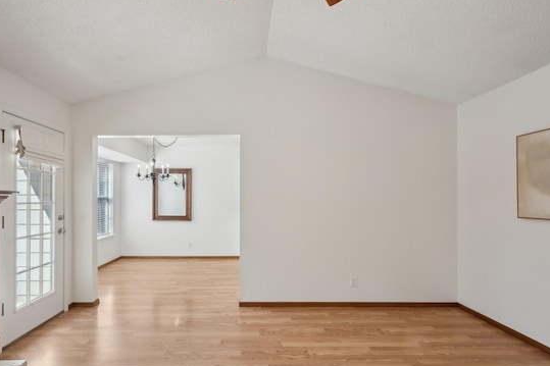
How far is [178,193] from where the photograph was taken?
6.96 meters

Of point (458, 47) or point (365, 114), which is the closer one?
point (458, 47)

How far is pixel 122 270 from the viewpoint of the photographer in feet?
18.8

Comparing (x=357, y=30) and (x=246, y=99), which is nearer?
(x=357, y=30)

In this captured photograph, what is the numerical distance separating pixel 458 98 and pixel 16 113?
4.82m

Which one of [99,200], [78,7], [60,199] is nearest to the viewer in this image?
[78,7]

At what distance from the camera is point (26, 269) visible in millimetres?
3106

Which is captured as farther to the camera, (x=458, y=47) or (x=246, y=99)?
(x=246, y=99)

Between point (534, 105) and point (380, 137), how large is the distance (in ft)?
4.95

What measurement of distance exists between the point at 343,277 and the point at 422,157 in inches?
72.6

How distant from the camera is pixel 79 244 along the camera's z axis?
389 centimetres

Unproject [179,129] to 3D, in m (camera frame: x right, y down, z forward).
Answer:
(-1.21, -0.67, 3.94)

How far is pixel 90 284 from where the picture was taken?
389cm

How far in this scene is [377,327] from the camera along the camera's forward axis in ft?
10.9

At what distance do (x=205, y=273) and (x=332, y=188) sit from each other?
296 centimetres

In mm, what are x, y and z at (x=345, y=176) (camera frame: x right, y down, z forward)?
(893, -75, 3997)

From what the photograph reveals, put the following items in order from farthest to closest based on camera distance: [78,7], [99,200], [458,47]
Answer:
[99,200] > [458,47] > [78,7]

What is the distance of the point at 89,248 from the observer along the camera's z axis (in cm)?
390

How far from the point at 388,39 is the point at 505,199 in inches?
81.4

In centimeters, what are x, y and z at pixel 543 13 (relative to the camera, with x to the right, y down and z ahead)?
(192, -121, 230)

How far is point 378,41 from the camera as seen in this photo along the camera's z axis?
313 cm

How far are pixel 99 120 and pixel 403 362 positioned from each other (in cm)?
423

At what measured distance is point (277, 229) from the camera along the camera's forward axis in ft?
13.0
